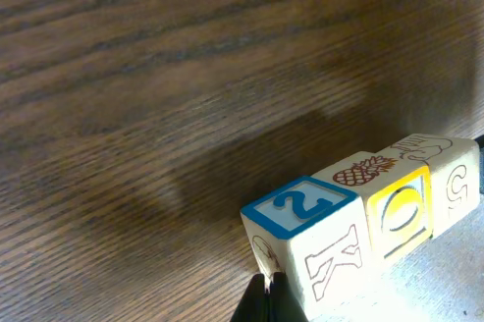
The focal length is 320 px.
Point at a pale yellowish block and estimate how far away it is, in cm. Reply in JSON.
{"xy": [449, 153], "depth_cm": 11.5}
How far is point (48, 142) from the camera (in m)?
0.08
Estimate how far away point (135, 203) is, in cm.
9.2
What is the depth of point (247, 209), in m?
0.11
